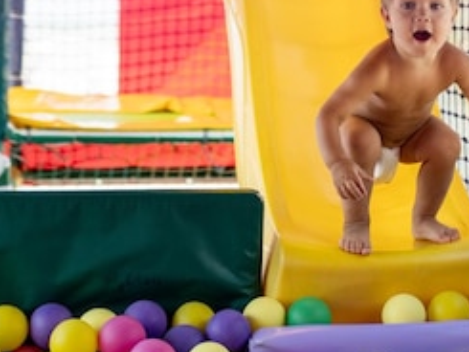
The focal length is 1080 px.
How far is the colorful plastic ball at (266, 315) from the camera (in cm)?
258.0
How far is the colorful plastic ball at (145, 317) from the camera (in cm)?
256.2
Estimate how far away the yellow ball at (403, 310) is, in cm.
256.8
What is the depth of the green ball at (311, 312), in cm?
254.3
